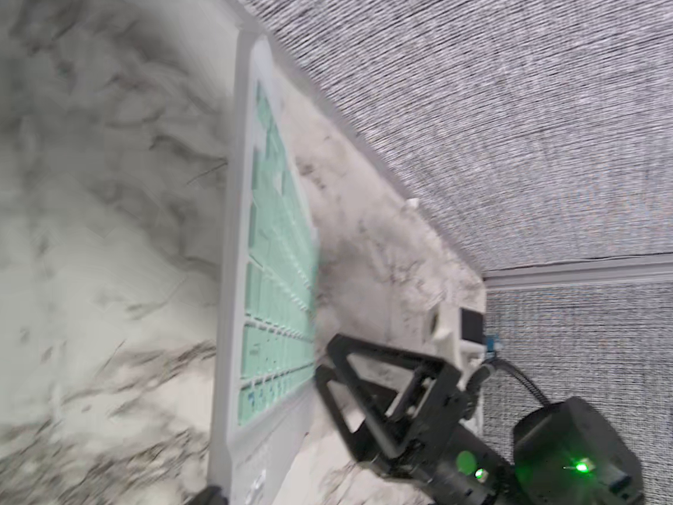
Question: Does the spot at pixel x=615, y=238 lie farther from the camera than the spot at pixel x=305, y=179?
Answer: yes

Question: Is it the spot at pixel x=546, y=358 or the spot at pixel x=649, y=30 that's closer to the camera?
Answer: the spot at pixel x=649, y=30

Question: I'd like the distance from the camera to the spot at pixel x=568, y=238. (in centimetres)
Answer: approximately 64.2 centimetres

Question: Tell me the distance from the viewpoint to the spot at pixel x=171, y=321. (in centimetres)
Answer: approximately 24.7 centimetres

Question: What distance separates the spot at pixel x=549, y=308 from the camera? (in centimetres)
Answer: approximately 74.9 centimetres

